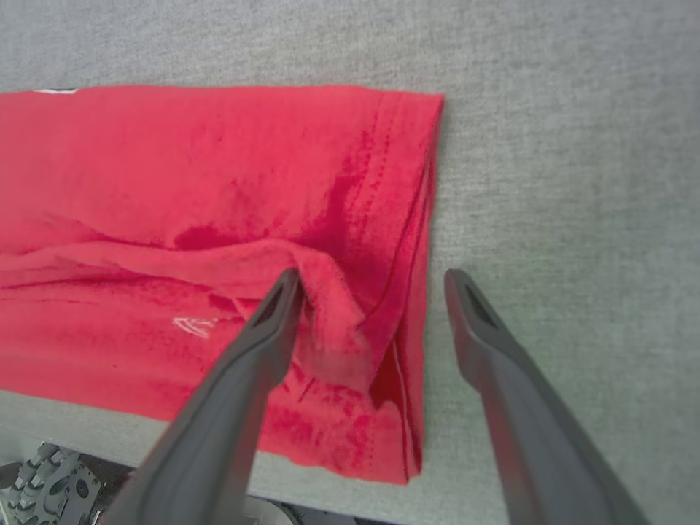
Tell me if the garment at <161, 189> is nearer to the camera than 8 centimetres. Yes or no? No.
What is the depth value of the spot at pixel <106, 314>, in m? 0.158
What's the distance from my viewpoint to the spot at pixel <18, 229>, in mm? 169
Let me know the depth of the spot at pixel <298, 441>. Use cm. 13.4
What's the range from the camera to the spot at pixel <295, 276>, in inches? 4.2
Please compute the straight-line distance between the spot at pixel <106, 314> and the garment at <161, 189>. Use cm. 6.4
